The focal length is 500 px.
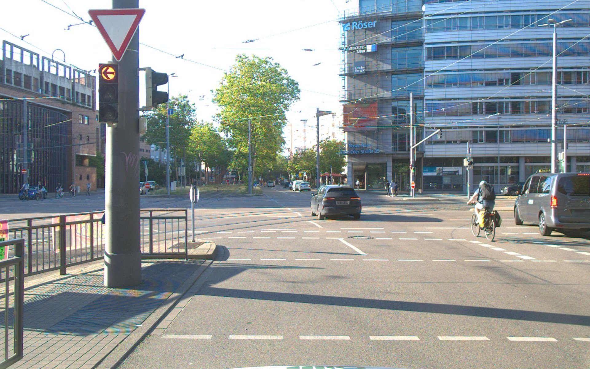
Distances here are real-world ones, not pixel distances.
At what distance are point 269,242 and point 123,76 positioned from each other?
6.76 metres

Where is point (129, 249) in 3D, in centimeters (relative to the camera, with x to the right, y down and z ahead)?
(-251, 96, 731)

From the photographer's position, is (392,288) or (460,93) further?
(460,93)

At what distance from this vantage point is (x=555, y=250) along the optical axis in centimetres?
1184

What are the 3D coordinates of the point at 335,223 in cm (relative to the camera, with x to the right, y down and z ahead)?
(136, 151, 1891)

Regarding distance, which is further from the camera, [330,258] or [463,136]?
[463,136]

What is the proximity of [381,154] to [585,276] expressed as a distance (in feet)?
181

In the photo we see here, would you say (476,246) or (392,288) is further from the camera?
(476,246)

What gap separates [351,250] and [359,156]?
53.4 meters

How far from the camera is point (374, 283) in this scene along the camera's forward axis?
7.79 meters

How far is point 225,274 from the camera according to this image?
8470 millimetres

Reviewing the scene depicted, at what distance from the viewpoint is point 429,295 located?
6952 millimetres

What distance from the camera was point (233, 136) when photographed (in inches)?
2873

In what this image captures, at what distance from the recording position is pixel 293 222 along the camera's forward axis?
64.6 feet

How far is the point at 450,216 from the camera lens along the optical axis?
2155 centimetres

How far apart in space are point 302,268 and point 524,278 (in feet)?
12.3

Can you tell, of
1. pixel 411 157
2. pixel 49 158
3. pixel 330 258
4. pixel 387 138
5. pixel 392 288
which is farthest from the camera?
pixel 49 158

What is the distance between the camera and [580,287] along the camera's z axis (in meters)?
7.64

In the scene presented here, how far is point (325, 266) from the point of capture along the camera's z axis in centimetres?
919

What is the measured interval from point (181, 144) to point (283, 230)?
66726 mm

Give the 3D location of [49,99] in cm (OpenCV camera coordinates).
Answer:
(-3960, -1240, 7853)

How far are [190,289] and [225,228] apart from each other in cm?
1032

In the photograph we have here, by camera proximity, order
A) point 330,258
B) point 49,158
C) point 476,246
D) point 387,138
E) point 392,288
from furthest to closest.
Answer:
point 49,158 > point 387,138 > point 476,246 > point 330,258 > point 392,288
